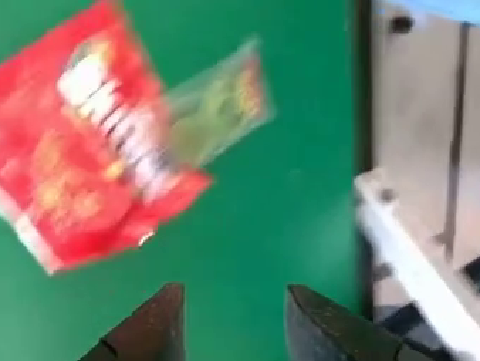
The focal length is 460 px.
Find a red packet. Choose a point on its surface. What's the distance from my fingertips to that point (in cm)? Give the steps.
Where the fingertips would meet: pixel (238, 303), depth ~ 11.0 cm
Red packet: pixel (47, 131), depth ~ 15.5 cm
Forward = object depth - fingertip depth = 15.5 - 11.0 = 4.5 cm
Right of the fingertips ~ -6.0 cm
Down from the fingertips ~ -5.0 cm
Straight-line distance = sqrt(forward**2 + right**2 + down**2) = sqrt(4.5**2 + (-6.0)**2 + (-5.0)**2) = 9.0 cm
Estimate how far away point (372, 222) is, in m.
0.267
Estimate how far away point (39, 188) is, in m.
0.158
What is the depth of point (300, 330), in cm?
9.3
